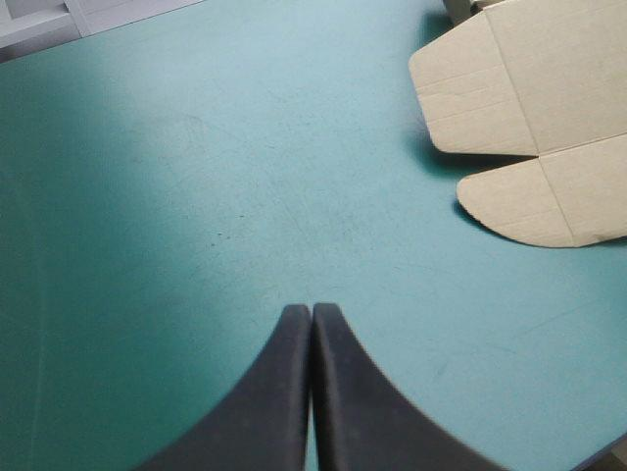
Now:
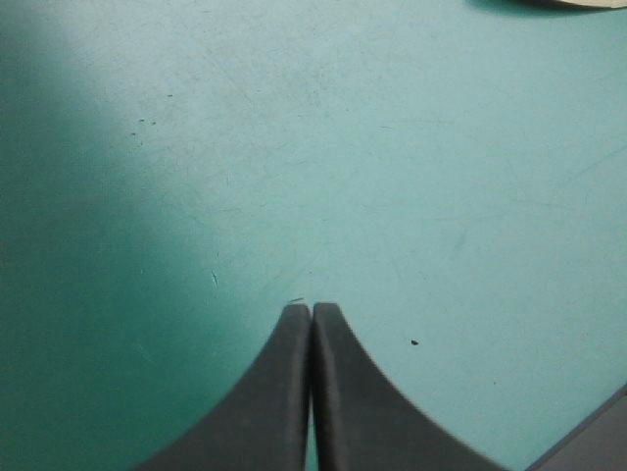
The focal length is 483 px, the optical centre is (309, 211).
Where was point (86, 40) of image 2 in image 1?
[180, 158]
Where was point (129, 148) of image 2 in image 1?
[209, 256]
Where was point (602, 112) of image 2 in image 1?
[554, 282]
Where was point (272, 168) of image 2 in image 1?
[313, 288]
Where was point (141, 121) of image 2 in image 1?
[219, 234]
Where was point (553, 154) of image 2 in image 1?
[515, 310]
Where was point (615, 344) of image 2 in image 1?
[537, 462]
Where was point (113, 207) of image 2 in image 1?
[194, 303]
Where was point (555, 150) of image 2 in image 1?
[517, 307]
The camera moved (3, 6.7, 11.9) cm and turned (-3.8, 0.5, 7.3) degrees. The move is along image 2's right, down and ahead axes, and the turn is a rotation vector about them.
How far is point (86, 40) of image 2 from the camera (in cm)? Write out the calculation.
Same point in image 1: (180, 158)
Lens distortion: small
Corrected for the turn = (180, 158) rotated by (3.8, -0.5, -7.3) degrees = (167, 143)
Disparity in y = 143 - 40 = 103 px
Pixels from centre = 143 - 211 = -68 px
Depth = (focal length × move down - pixels from centre × move ahead) / disparity = (483 × 6.7 - (-68) × 11.9) / 103 = (3236.1 - (-809.2)) / 103 = 4045.3 / 103 = 39.3 cm
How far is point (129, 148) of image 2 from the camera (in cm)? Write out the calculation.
Same point in image 1: (209, 256)
Lens distortion: small
Corrected for the turn = (209, 256) rotated by (3.8, -0.5, -7.3) degrees = (210, 237)
Disparity in y = 237 - 148 = 89 px
Pixels from centre = 237 - 211 = 26 px
Depth = (focal length × move down - pixels from centre × move ahead) / disparity = (483 × 6.7 - 26 × 11.9) / 89 = (3236.1 - 309.4) / 89 = 2926.7 / 89 = 32.9 cm
